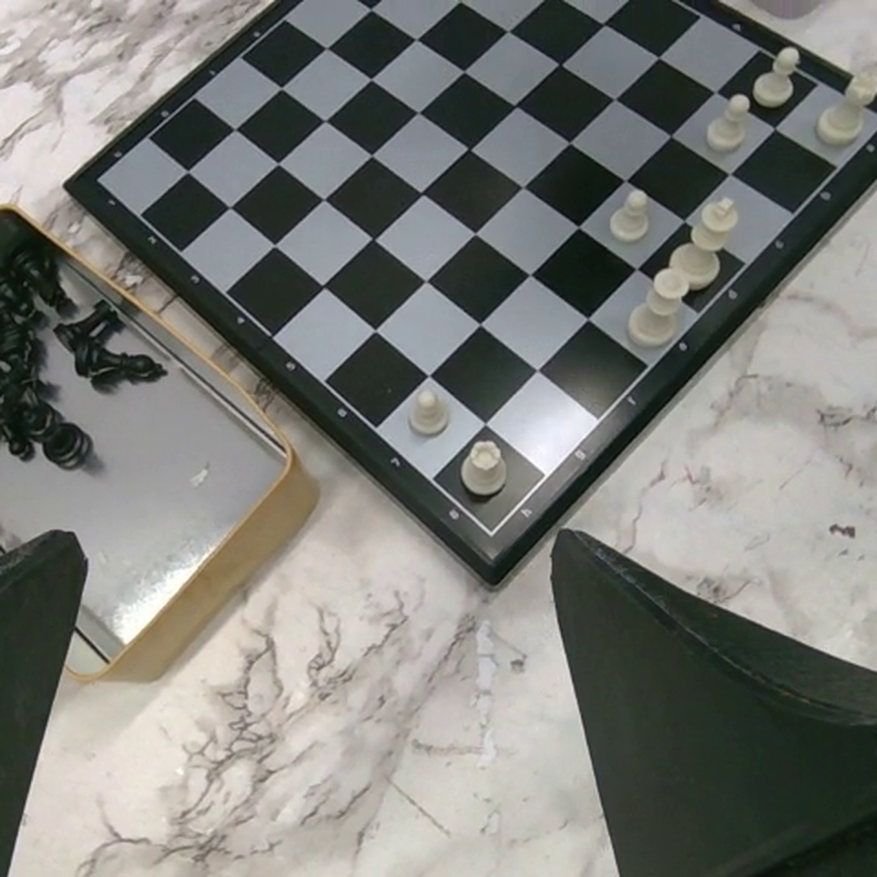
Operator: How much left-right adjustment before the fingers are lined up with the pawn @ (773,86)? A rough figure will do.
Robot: 196 mm right
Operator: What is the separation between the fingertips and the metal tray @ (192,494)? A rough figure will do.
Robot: 204 mm
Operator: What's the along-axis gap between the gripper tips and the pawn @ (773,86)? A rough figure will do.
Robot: 264 mm
